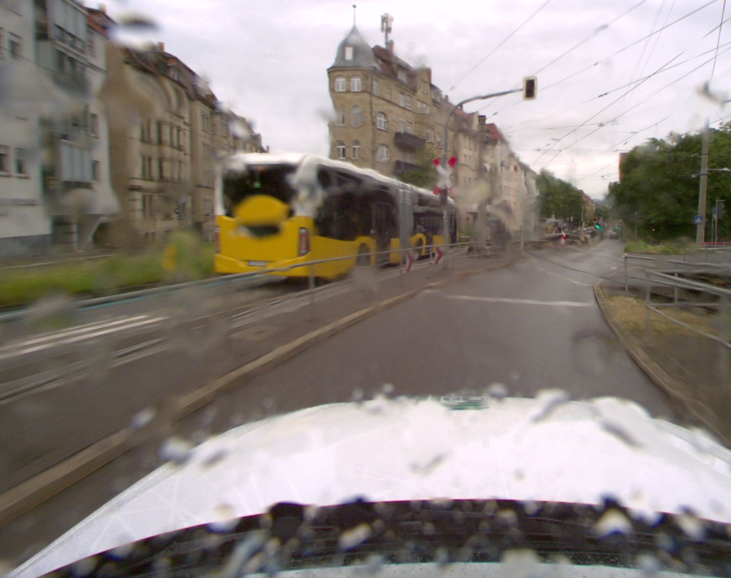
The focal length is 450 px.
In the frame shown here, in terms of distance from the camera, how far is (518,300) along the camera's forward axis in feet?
31.0

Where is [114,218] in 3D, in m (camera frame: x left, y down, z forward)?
(19.51, -5.85, 39.79)

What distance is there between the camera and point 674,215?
41.6 meters

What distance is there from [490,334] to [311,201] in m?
5.83

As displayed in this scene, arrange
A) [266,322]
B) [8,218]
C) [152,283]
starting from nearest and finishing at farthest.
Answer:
1. [266,322]
2. [152,283]
3. [8,218]

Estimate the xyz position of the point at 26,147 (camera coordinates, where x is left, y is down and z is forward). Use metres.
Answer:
(18.25, -7.94, 27.69)

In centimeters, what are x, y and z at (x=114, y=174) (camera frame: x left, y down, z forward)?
(1951, -927, 3918)

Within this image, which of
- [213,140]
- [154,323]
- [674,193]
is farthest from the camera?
[213,140]

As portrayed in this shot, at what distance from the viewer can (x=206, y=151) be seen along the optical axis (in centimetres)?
5689

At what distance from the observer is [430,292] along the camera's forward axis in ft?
37.0

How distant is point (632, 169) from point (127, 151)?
68.0m

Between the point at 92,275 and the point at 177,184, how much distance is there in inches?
1445

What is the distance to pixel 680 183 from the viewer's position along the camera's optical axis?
40.1 m

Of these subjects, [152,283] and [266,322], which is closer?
[266,322]

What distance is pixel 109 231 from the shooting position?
131 feet

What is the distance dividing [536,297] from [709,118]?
30.2m

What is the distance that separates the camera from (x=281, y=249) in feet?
36.0

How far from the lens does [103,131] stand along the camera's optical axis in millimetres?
34911

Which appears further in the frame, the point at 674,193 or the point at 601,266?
the point at 674,193

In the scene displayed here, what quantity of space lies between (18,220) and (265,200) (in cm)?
2337

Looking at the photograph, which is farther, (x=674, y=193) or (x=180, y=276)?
(x=674, y=193)

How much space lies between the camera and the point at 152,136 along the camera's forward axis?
4234 cm

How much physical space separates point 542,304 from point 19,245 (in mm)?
29052
